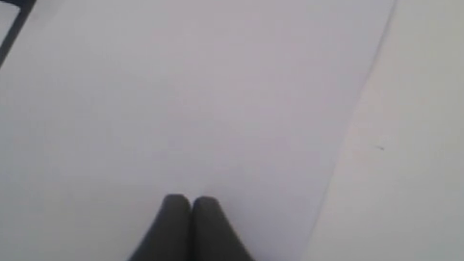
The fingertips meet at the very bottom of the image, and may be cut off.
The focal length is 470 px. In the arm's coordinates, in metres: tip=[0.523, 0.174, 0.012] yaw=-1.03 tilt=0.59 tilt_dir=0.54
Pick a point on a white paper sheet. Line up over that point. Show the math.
White paper sheet: at (191, 59)
Spot straight below the gripper: (194, 256)
Error right in the image ≈ -0.003 m
Error up in the image ≈ 0.058 m
Image right, in the arm's axes = (cos(yaw), sin(yaw)) = (cos(-1.03), sin(-1.03)) = (0.515, -0.857)
Image up, in the arm's axes = (-sin(yaw), cos(yaw)) = (0.857, 0.515)
Move = error right * image right + error up * image up = -0.003 * (0.515, -0.857) + 0.058 * (0.857, 0.515) = (0.048, 0.032) m
New position = tip + move = (0.523, 0.174) + (0.048, 0.032) = (0.571, 0.206) m
Distance to move = sqrt(0.048^2 + 0.032^2) = 0.058 m
Lined up before the move (within 0.02 m)? 0.058 >= 0.02, so no
